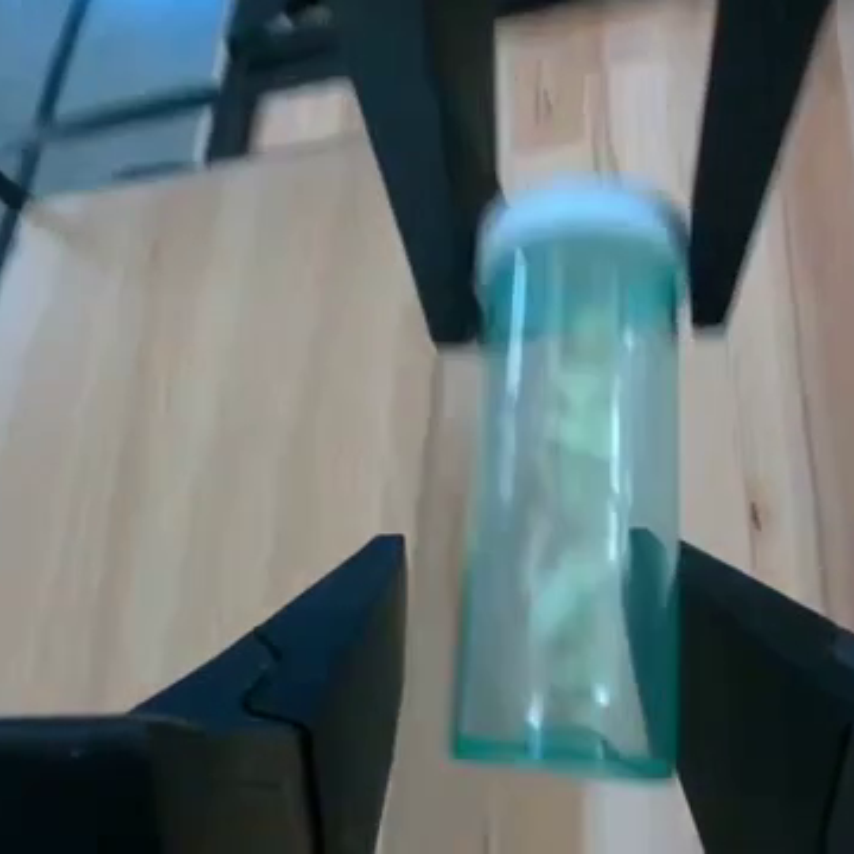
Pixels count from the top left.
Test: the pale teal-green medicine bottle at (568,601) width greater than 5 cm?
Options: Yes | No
No
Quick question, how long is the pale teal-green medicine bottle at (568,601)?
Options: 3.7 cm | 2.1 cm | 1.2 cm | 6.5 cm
6.5 cm
